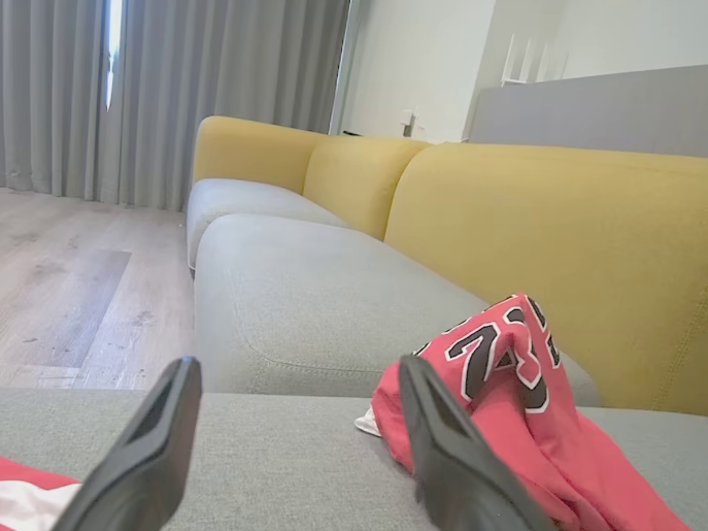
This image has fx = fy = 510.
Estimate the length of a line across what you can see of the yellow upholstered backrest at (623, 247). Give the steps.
Real size: about 39.8 cm
Endpoints: (599, 389), (639, 154)
Size in pixels = sqrt((639 - 599)^2 + (389 - 154)^2) = 238 px
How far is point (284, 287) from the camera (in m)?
0.83
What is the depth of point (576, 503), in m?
0.28
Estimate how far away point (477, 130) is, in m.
1.78
